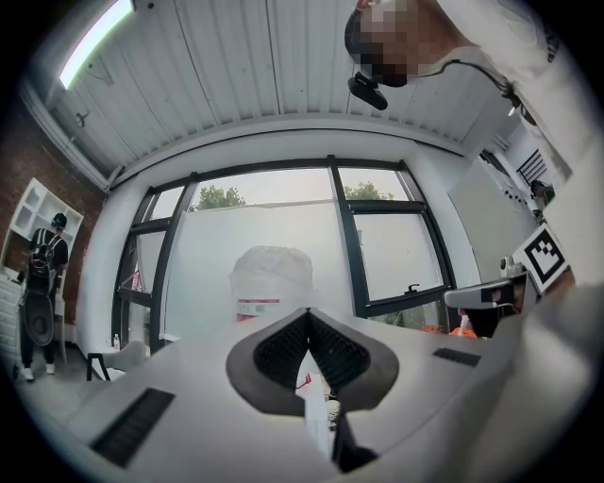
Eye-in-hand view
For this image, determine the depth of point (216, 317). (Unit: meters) 0.919 meters.
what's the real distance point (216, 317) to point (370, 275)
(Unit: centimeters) 120.6 centimeters.
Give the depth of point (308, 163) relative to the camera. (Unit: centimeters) 145.5 centimeters.
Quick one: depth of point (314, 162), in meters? 1.457 meters.
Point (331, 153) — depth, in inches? 55.2 inches.
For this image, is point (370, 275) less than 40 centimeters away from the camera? Nope.
